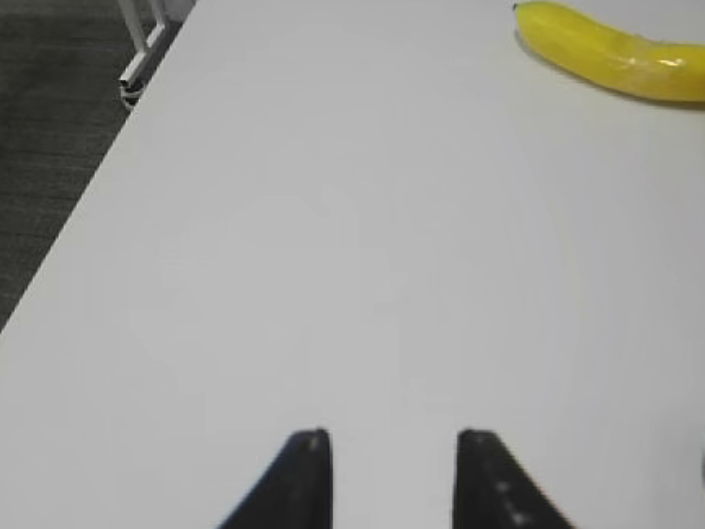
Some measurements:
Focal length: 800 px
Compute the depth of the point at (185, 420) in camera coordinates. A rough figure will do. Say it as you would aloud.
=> three hundred eighty millimetres
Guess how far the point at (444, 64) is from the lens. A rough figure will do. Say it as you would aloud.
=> five hundred twenty-five millimetres
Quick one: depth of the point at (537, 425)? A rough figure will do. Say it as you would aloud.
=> three hundred fifty-four millimetres
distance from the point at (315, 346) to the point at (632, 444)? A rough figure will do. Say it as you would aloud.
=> one hundred fifty-three millimetres
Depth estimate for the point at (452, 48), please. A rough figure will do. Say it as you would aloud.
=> five hundred thirty-six millimetres
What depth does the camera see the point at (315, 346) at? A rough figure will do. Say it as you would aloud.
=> three hundred ninety-six millimetres
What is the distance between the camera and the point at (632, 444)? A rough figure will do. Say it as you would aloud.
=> three hundred forty-three millimetres
